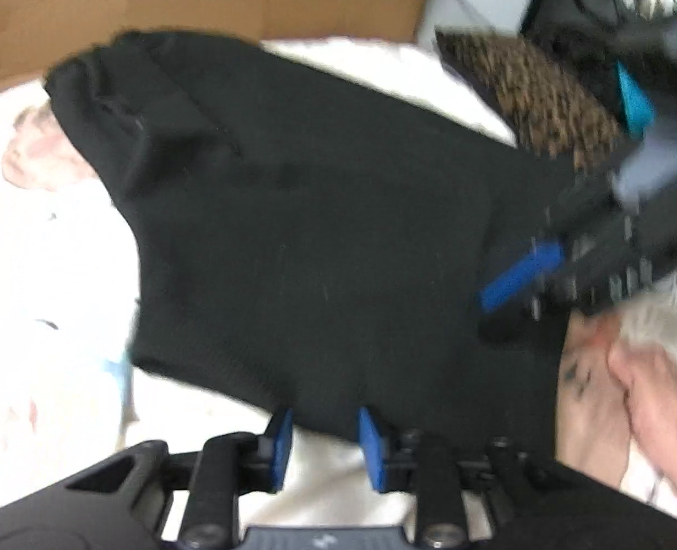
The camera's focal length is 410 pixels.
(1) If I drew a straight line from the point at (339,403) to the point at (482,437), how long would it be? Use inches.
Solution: approx. 2.9 in
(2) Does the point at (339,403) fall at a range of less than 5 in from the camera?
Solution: no
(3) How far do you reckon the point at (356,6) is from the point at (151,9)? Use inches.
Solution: approx. 11.0 in
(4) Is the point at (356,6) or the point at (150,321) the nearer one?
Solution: the point at (150,321)
